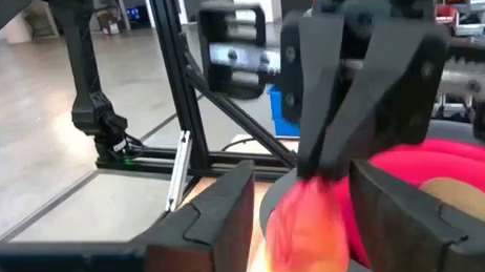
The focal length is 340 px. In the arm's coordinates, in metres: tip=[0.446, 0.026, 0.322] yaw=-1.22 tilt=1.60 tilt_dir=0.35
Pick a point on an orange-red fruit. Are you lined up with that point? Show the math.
Orange-red fruit: at (300, 234)
Going straight down, the gripper lands at: (300, 173)
Error right in the picture ≈ -0.003 m
Error up in the picture ≈ -0.014 m
Picture right, in the arm's axes = (cos(yaw), sin(yaw)) = (cos(-1.22), sin(-1.22)) = (0.344, -0.939)
Picture up, in the arm's axes = (-sin(yaw), cos(yaw)) = (0.939, 0.344)
Move = error right × picture right + error up × picture up = -0.003 × (0.344, -0.939) + (-0.014) × (0.939, 0.344) = (-0.014, -0.002) m
New position = tip + move = (0.446, 0.026) + (-0.014, -0.002) = (0.432, 0.024) m
Distance to move = √((-0.014)² + (-0.002)²) = 0.014 m
Lined up (within 0.02 m)? 0.014 < 0.02, so yes
